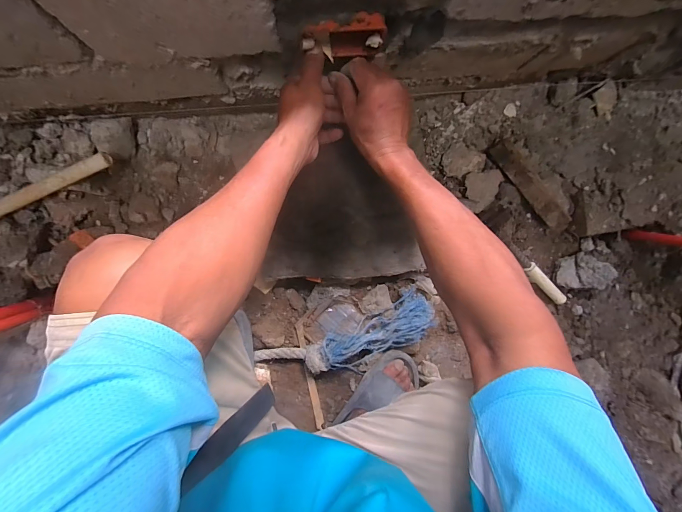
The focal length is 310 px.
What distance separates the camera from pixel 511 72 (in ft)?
1.918

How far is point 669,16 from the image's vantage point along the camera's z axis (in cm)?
45.6

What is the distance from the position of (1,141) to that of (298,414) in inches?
29.50

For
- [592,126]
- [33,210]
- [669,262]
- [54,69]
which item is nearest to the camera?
[54,69]

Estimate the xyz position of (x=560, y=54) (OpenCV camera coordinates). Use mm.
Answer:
(363, -334, 521)

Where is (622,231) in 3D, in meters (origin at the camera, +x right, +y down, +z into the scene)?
(0.649, -0.055, 0.723)

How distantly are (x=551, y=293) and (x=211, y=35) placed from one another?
80.7 centimetres

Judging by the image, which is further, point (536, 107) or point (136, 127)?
point (536, 107)

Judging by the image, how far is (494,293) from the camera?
29.0 cm

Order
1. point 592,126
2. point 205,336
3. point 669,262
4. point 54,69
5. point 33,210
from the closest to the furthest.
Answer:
point 205,336
point 54,69
point 33,210
point 592,126
point 669,262

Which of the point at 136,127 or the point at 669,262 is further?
the point at 669,262

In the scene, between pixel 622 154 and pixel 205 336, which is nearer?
pixel 205 336

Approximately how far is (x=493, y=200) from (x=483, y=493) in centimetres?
58.7

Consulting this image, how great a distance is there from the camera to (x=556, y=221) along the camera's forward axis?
69.3cm

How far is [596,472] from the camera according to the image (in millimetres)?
203

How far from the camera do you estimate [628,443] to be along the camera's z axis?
2.399 ft

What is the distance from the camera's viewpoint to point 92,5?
12.06 inches

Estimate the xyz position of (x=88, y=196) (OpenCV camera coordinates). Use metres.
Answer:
(-0.485, -0.114, 0.603)

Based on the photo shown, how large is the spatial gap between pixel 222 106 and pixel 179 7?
259mm

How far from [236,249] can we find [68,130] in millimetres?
514

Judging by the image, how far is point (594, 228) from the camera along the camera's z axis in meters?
0.691

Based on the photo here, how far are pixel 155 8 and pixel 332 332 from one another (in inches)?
22.42

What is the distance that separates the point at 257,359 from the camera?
0.676 metres
